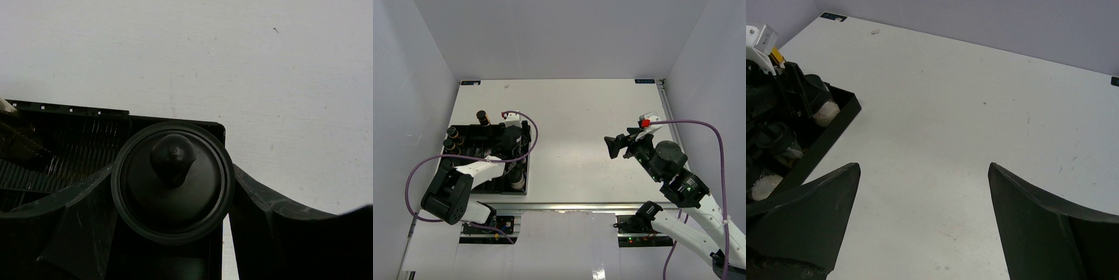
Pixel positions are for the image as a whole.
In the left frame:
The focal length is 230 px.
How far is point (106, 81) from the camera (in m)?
0.283
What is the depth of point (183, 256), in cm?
21.6
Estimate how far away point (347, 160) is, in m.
0.260
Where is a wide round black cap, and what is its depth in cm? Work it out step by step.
Pixel: (173, 195)
Endpoints: (142, 235), (203, 128)
Size in pixels = √((203 − 142)² + (235 − 128)²) = 123 px
Actual size ≈ 5.8 cm
Distance = focal length × actual size / size in pixels = 230 × 5.8 / 123 = 10.8 cm
